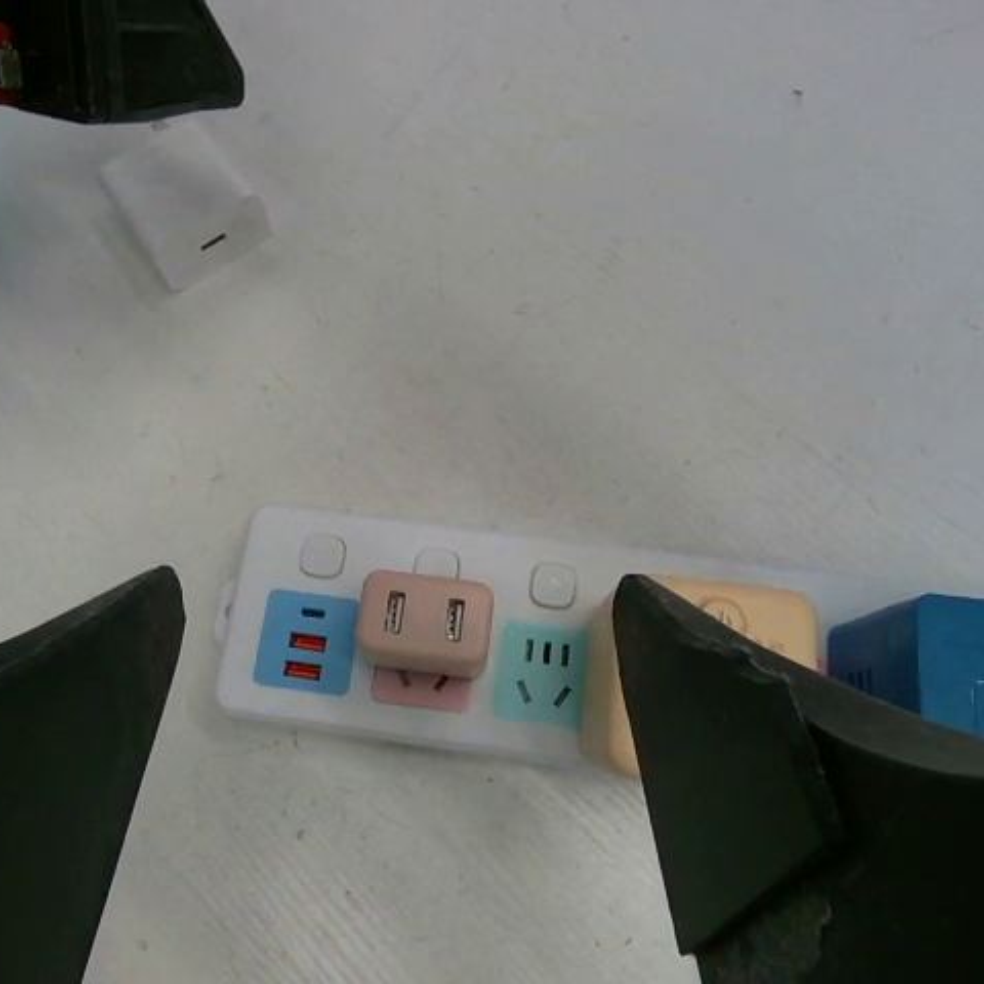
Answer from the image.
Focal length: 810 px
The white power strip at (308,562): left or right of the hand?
left
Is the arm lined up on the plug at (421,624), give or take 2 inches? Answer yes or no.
no
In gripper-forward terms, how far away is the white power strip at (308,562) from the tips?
3.4 inches
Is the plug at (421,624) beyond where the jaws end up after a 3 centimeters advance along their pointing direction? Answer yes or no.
yes
